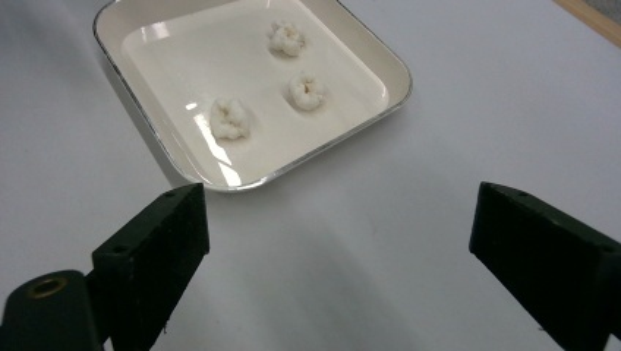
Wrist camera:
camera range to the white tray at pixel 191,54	20 cm
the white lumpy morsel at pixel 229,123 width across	2 cm
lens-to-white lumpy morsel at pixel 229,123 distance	17 cm
